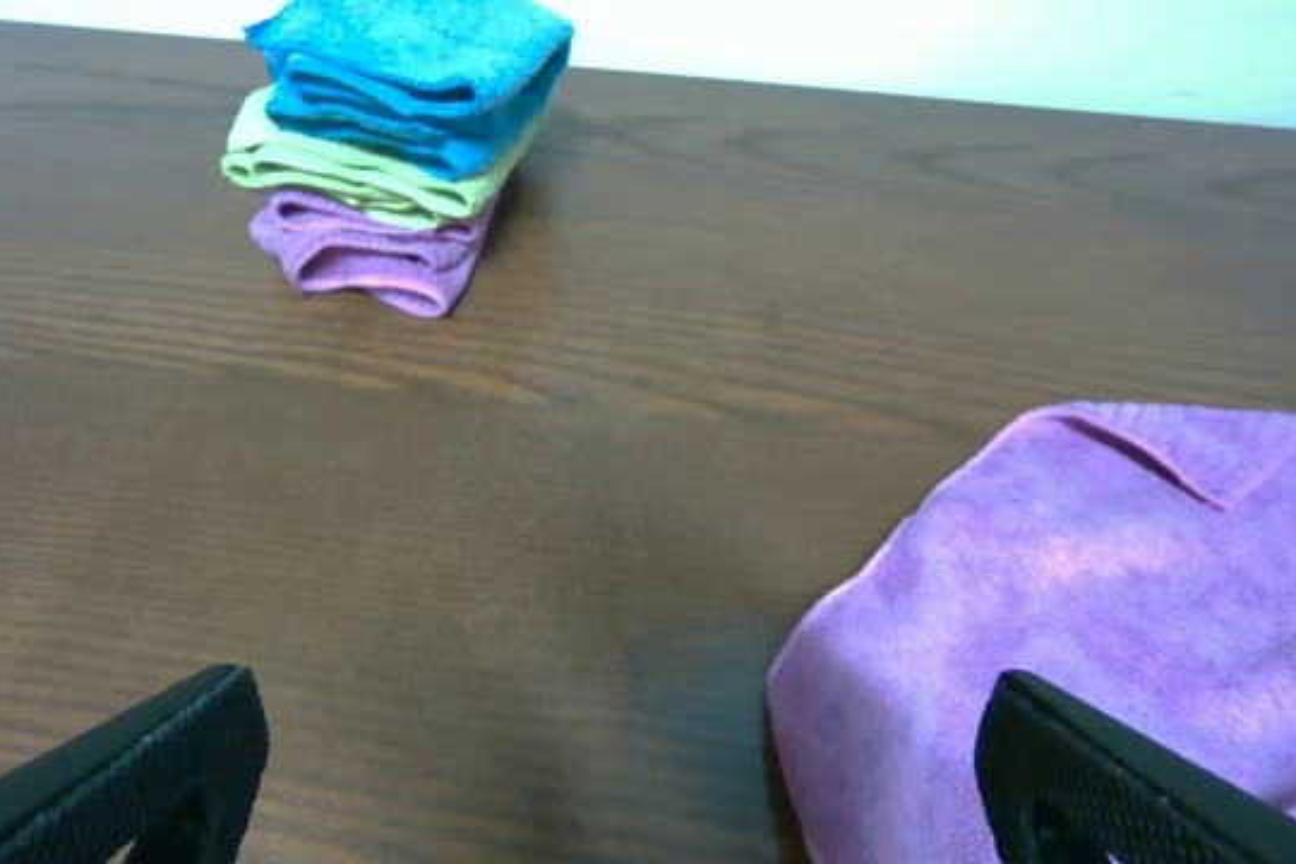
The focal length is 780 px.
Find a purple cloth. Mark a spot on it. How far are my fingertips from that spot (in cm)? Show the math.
Where the fingertips would meet: pixel (609, 708), depth ~ 9.5 cm
Purple cloth: pixel (339, 250), depth ~ 35.2 cm
Forward = object depth - fingertip depth = 35.2 - 9.5 = 25.7 cm
Right of the fingertips ~ -12.5 cm
Down from the fingertips ~ -11.6 cm
Straight-line distance = sqrt(forward**2 + right**2 + down**2) = sqrt(25.7**2 + (-12.5)**2 + (-11.6)**2) = 30.8 cm
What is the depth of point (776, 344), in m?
0.353
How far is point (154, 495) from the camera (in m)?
0.275
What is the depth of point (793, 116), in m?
0.524
